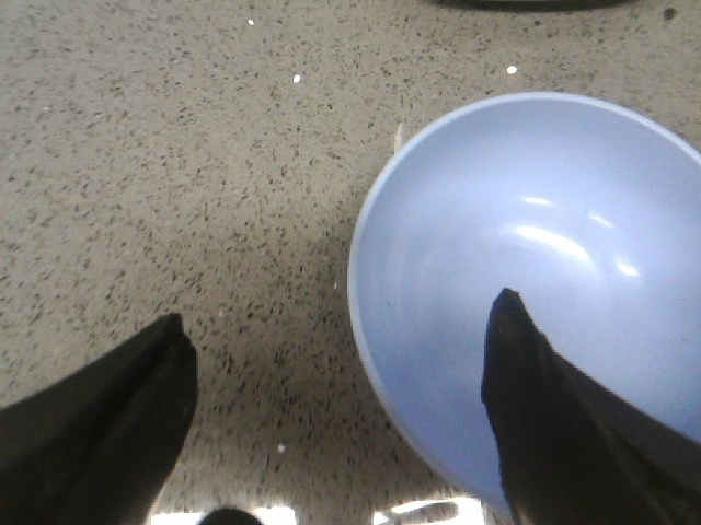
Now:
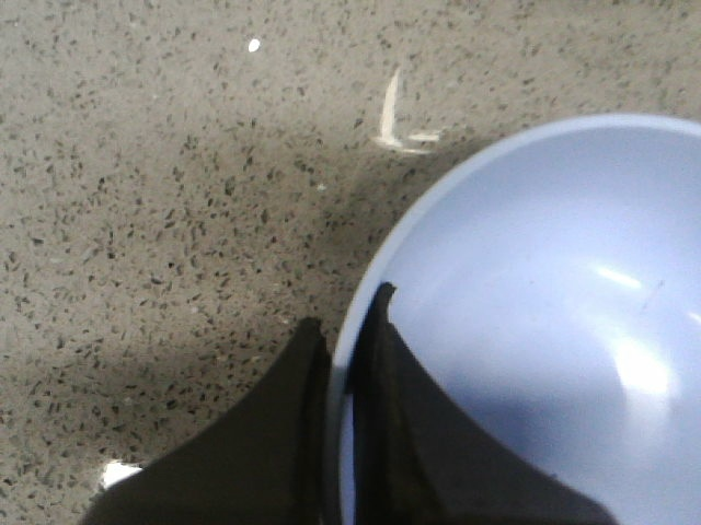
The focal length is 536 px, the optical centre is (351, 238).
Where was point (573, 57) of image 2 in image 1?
[521, 74]
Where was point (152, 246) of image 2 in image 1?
[233, 212]
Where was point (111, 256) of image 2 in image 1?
[206, 219]
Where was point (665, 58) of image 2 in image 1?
[589, 71]
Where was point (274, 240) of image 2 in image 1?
[315, 205]
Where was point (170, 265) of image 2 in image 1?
[245, 224]
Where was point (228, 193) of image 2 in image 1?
[282, 175]
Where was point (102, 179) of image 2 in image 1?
[198, 170]
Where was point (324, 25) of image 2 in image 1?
[344, 63]
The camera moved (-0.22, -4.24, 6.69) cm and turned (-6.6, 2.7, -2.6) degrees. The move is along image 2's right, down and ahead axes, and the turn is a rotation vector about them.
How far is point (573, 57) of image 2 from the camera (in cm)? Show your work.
In image 1: (521, 74)
Lens distortion: small
With the camera's turn undone = (521, 74) rotated by (6.6, -2.7, 2.6) degrees = (509, 14)
Parallax in x = 509 - 573 = -64 px
Pixels from centre = 509 - 351 = 158 px
Depth = (focal length · move right - pixels from centre · move ahead) / parallax = (536 · (-0.22) - 158 · 6.69) / (-64) = (-117.92 - 1057.02) / (-64) = -1174.94 / (-64) = 18.4 cm
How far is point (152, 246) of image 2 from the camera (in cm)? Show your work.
In image 1: (233, 212)
Lens distortion: small
With the camera's turn undone = (233, 212) rotated by (6.6, -2.7, 2.6) degrees = (207, 143)
Parallax in y = 143 - 246 = -103 px
Pixels from centre = 143 - 238 = -95 px
Depth = (focal length · move down - pixels from centre · move ahead) / parallax = (536 · (-4.24) - (-95) · 6.69) / (-103) = (-2272.64 - (-635.55)) / (-103) = -1637.09 / (-103) = 15.9 cm
